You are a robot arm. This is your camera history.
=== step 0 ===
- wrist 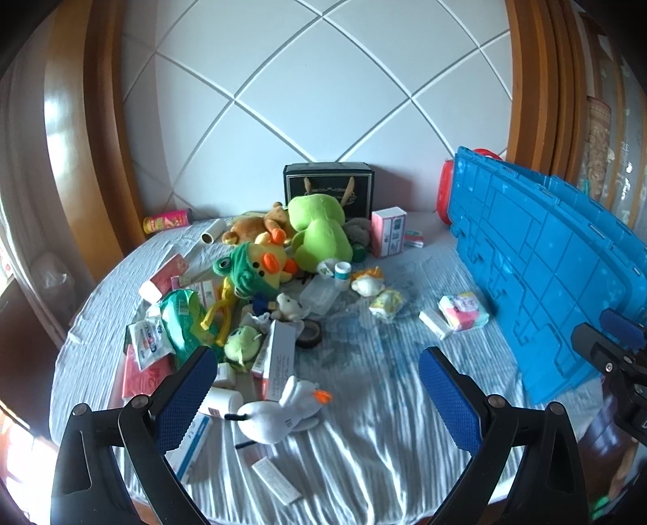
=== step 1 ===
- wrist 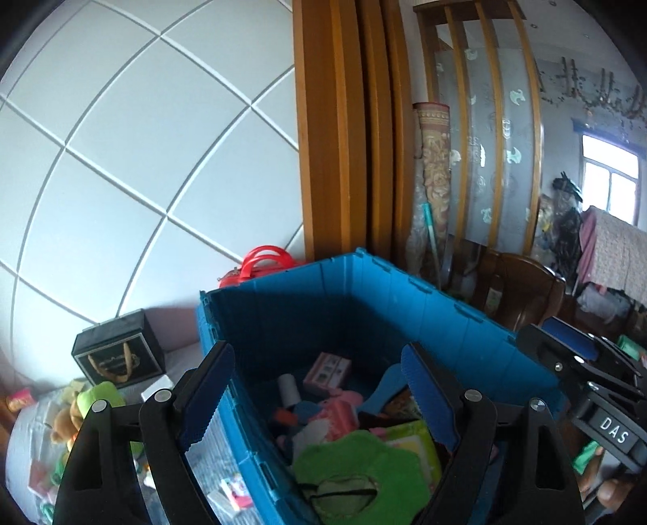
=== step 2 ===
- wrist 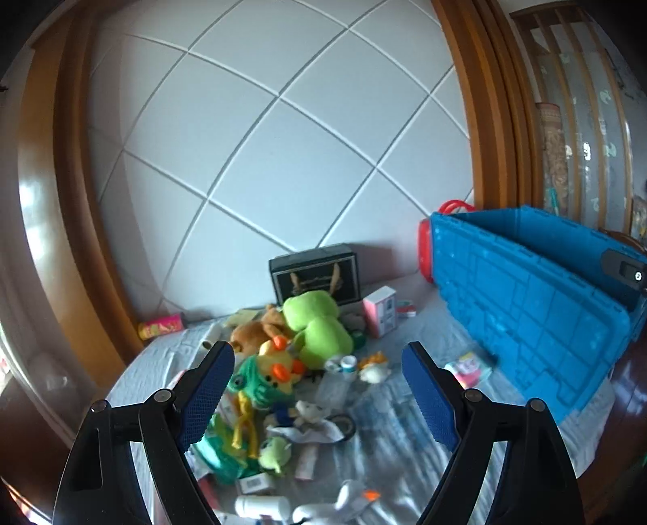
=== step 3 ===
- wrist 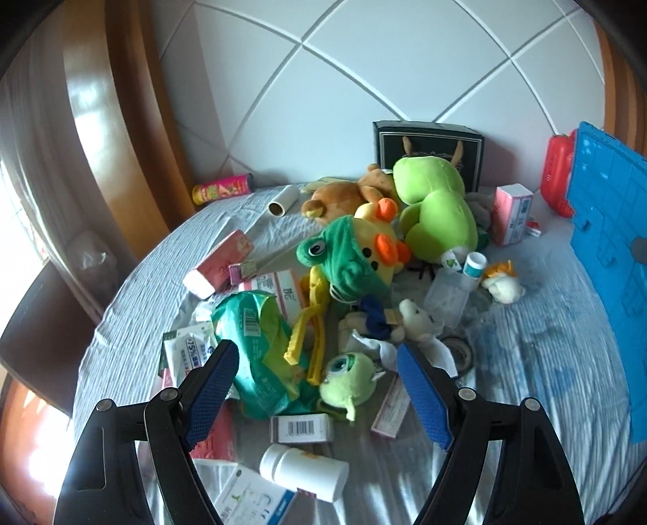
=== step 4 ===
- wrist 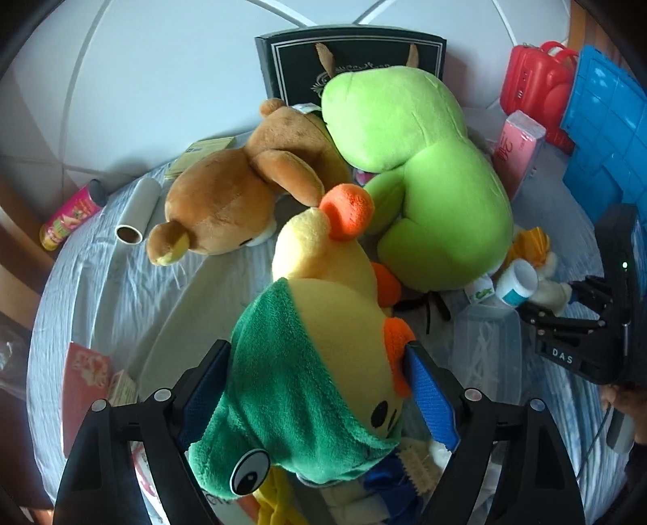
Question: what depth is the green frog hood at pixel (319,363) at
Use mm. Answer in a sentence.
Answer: From the viewpoint of this photo, the green frog hood at pixel (319,363) is 86 millimeters away.

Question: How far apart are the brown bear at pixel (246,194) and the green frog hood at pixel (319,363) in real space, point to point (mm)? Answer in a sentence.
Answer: Measured point to point, the brown bear at pixel (246,194) and the green frog hood at pixel (319,363) are 147 millimeters apart.

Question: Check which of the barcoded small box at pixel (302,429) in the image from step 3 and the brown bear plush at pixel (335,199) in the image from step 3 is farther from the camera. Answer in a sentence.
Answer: Given the barcoded small box at pixel (302,429) in the image from step 3 and the brown bear plush at pixel (335,199) in the image from step 3, the farther one from the lens is the brown bear plush.

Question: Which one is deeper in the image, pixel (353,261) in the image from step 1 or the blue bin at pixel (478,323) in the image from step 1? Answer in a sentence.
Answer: Seen from the camera, of the blue bin at pixel (478,323) in the image from step 1 and pixel (353,261) in the image from step 1 the further one is pixel (353,261) in the image from step 1.

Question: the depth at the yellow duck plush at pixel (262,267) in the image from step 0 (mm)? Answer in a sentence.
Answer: The yellow duck plush at pixel (262,267) in the image from step 0 is at a depth of 474 millimeters.

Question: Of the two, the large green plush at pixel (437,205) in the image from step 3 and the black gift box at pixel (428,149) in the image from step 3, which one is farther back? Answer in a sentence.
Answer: Between the black gift box at pixel (428,149) in the image from step 3 and the large green plush at pixel (437,205) in the image from step 3, the one that lies farther from the camera is the black gift box.

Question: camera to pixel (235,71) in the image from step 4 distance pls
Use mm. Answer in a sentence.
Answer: The camera's distance to pixel (235,71) in the image from step 4 comes out to 302 millimeters.

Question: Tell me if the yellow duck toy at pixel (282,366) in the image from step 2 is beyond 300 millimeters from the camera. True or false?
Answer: True

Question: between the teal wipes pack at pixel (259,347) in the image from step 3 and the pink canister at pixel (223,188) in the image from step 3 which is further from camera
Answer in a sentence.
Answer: Looking at the teal wipes pack at pixel (259,347) in the image from step 3 and the pink canister at pixel (223,188) in the image from step 3, the one further back is the pink canister.

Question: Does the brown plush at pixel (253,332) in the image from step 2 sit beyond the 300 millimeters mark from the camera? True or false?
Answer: True

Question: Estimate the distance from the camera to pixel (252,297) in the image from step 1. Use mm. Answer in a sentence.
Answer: Seen from the camera, pixel (252,297) in the image from step 1 lies at a depth of 535 millimeters.

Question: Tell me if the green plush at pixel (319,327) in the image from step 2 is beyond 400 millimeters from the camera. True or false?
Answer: True

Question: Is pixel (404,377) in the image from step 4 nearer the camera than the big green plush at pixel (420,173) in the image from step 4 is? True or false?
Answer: True

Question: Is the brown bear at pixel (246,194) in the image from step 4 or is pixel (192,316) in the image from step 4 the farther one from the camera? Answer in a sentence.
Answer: Of the brown bear at pixel (246,194) in the image from step 4 and pixel (192,316) in the image from step 4, the one with the larger depth is pixel (192,316) in the image from step 4.

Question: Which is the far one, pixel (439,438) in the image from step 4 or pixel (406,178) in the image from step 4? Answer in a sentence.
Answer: From the camera's viewpoint, the farther of pixel (439,438) in the image from step 4 and pixel (406,178) in the image from step 4 is pixel (406,178) in the image from step 4.

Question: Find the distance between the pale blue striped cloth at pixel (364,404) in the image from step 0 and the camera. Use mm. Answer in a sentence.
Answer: The camera sees the pale blue striped cloth at pixel (364,404) in the image from step 0 at a depth of 336 millimeters.

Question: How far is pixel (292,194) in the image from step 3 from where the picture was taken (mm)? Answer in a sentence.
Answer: By my estimate, pixel (292,194) in the image from step 3 is 614 millimeters from the camera.

